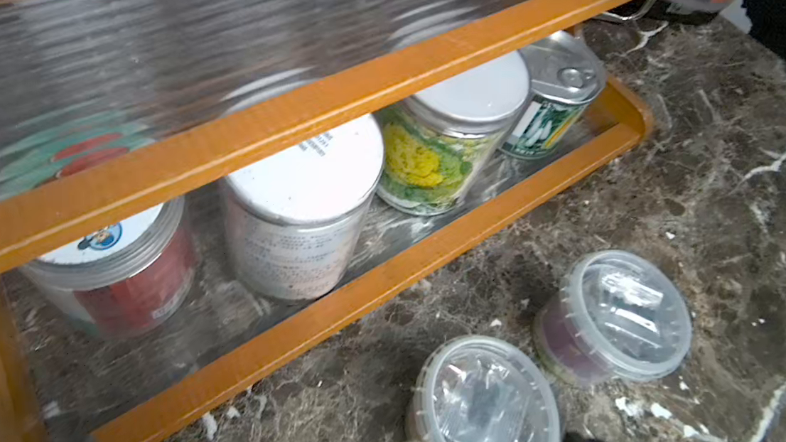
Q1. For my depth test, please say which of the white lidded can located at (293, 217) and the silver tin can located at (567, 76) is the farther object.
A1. silver tin can

